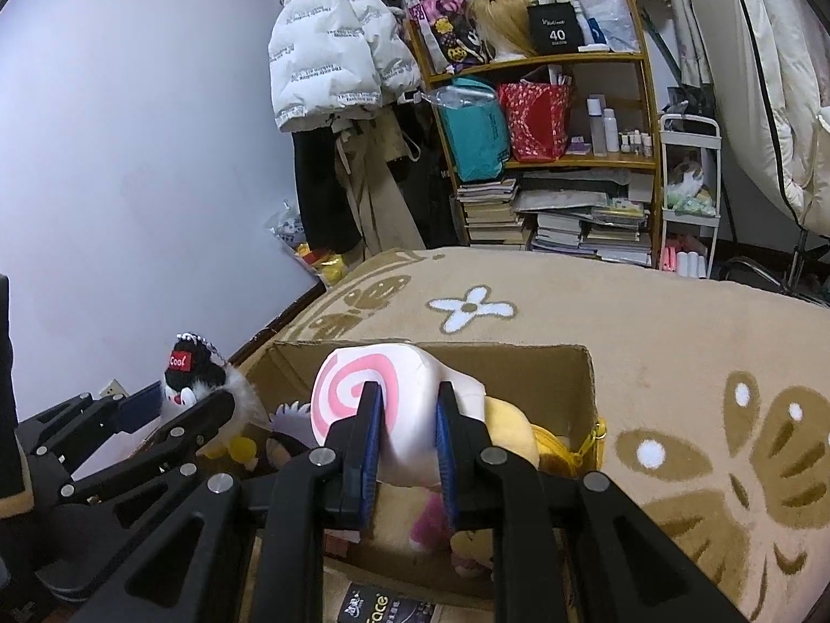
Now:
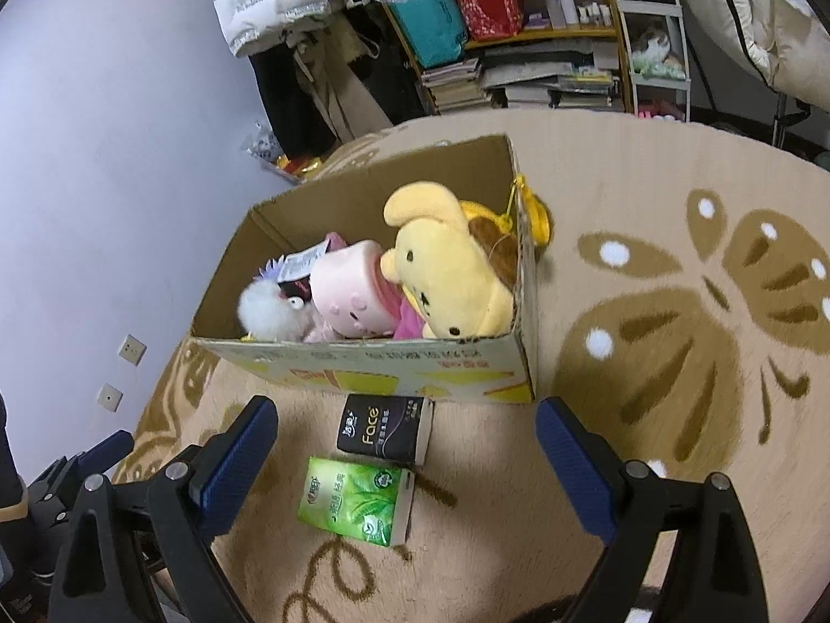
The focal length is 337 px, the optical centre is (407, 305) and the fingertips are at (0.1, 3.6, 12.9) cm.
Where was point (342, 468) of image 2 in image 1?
out of view
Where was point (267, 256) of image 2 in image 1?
[280, 399]
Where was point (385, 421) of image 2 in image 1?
[394, 612]
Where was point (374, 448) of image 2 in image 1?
out of view
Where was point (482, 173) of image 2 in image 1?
[548, 381]
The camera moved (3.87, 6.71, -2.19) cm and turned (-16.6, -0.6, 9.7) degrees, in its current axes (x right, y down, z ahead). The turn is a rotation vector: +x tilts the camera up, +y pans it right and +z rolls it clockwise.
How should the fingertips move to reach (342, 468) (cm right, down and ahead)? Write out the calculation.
In image 1: out of view, so can't triangulate
Estimated depth ≈ 20.8 cm
Right of the camera ≈ -4.4 cm
Down from the camera ≈ 11.1 cm
From the fingertips = (right, down, depth) - fingertips = (-4.4, 11.1, 20.8) - (0.1, 3.6, 12.9) = (-4.5, 7.5, 7.9) cm
Between the fingers? no
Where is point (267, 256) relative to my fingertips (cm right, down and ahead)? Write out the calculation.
In image 1: (280, 399)
Lens distortion: too large to triangulate
Estimated depth ≈ 31.2 cm
Right of the camera ≈ -13.9 cm
Down from the camera ≈ -4.9 cm
From the fingertips = (right, down, depth) - fingertips = (-13.9, -4.9, 31.2) - (0.1, 3.6, 12.9) = (-14.0, -8.5, 18.3) cm
Between the fingers? no
